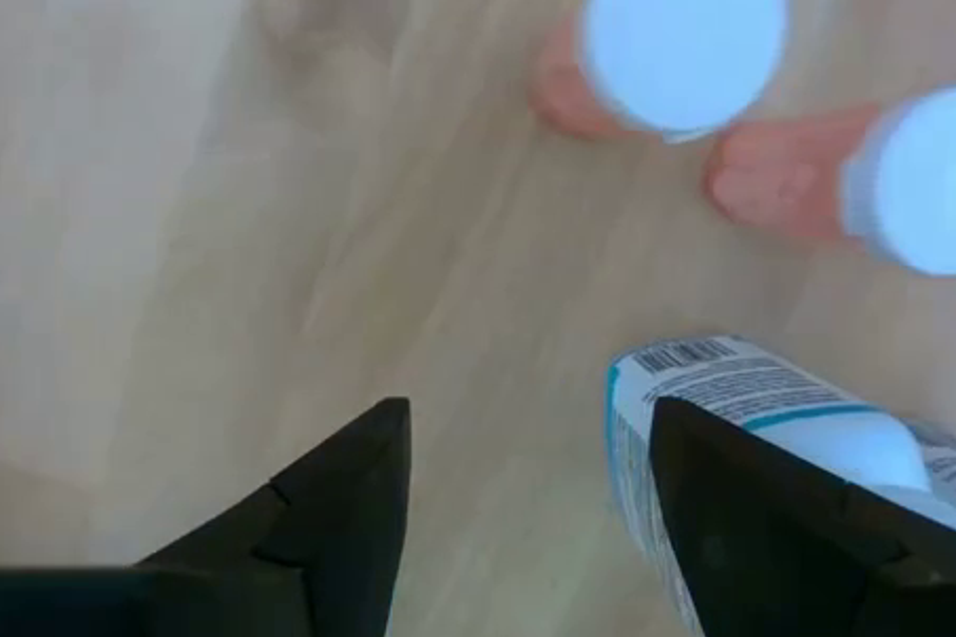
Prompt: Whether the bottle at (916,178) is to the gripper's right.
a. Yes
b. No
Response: a

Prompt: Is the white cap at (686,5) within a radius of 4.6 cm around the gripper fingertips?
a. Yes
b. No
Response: b

